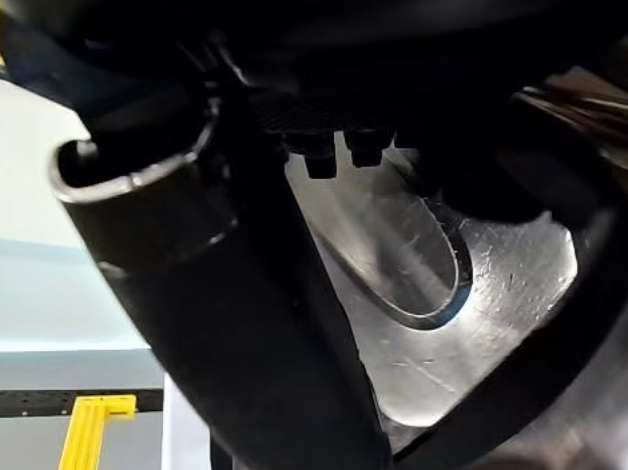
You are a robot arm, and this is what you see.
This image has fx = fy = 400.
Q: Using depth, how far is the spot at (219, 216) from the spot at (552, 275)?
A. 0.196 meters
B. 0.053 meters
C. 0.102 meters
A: C.
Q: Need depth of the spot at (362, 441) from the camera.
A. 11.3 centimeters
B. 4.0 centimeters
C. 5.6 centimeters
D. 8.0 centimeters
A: D.
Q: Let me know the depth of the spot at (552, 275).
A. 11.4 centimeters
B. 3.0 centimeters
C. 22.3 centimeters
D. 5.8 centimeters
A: A.
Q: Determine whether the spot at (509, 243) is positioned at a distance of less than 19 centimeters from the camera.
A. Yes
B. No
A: A.
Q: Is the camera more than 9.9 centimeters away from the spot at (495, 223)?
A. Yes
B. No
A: A.
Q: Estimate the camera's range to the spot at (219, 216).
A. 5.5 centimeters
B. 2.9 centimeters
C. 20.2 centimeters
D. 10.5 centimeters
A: A.
